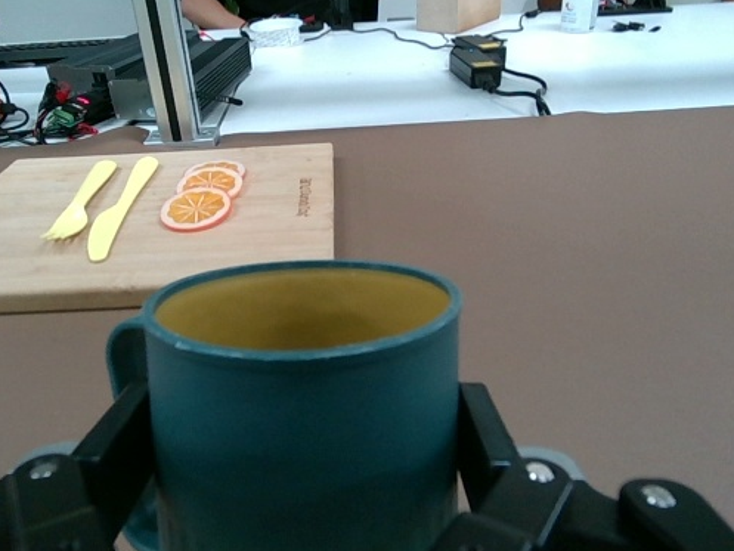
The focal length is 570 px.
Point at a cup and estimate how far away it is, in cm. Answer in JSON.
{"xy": [302, 377], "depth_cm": 10.4}
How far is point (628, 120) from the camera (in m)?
0.648
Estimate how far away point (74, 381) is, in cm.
32.5
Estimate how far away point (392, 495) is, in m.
0.112
